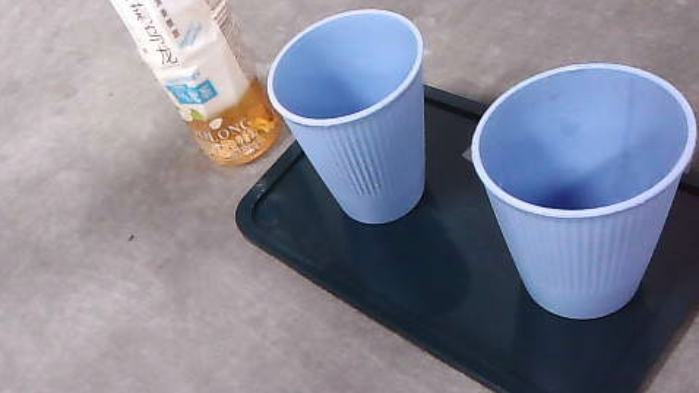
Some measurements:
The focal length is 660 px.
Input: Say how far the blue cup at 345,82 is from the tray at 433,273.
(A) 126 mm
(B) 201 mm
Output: A
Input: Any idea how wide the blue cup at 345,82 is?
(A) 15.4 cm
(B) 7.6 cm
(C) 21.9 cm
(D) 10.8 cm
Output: B
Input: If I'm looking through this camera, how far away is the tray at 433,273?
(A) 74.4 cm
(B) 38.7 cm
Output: B
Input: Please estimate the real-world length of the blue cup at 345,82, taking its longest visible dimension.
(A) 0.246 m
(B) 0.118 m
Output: B
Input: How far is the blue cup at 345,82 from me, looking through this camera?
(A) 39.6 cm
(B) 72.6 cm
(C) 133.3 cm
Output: A
